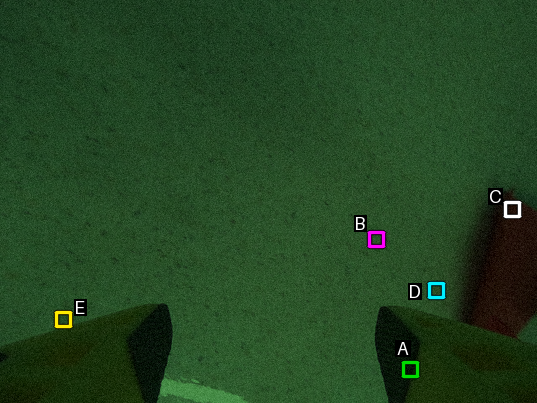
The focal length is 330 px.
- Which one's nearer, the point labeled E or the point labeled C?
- The point labeled E
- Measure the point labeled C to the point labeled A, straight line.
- Around 29.5 centimetres
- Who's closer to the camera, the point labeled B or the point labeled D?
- The point labeled B
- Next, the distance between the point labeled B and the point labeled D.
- Around 9.1 centimetres
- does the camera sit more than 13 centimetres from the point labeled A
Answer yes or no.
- No
